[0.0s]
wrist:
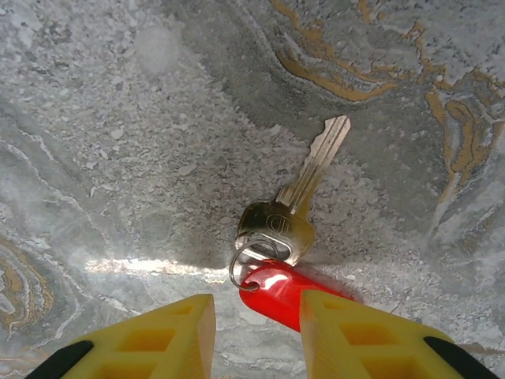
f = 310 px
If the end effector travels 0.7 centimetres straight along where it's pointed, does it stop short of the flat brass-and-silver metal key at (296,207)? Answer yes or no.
yes
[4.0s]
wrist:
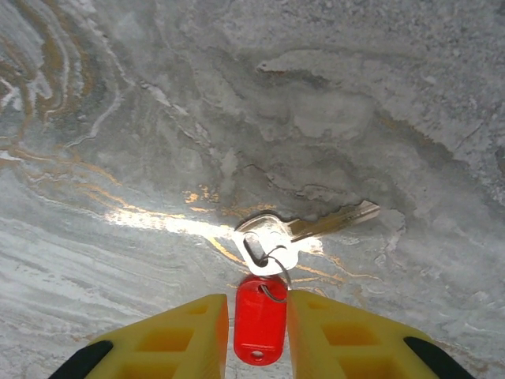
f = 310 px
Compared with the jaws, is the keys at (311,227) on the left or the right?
right
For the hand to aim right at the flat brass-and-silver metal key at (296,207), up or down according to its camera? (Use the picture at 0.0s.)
up
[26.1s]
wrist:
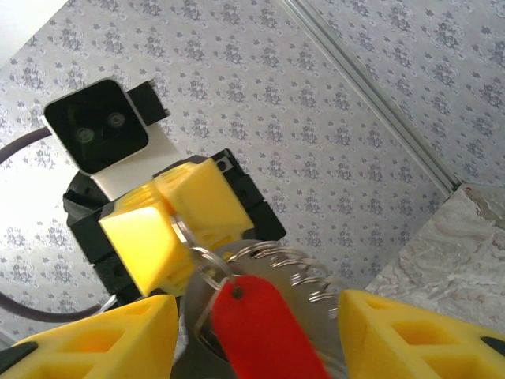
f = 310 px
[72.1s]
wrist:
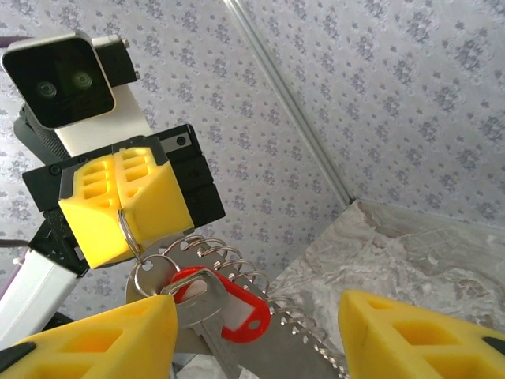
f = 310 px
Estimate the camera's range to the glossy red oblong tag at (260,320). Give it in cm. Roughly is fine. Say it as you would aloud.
twelve centimetres
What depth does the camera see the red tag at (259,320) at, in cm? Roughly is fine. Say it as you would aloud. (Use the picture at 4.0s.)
twelve centimetres
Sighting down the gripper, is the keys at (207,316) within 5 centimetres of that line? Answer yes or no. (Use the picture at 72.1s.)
yes
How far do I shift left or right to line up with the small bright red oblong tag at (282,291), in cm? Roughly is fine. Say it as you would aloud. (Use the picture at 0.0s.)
one centimetre to the right
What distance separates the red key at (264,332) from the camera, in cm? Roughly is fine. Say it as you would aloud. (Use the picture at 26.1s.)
nine centimetres
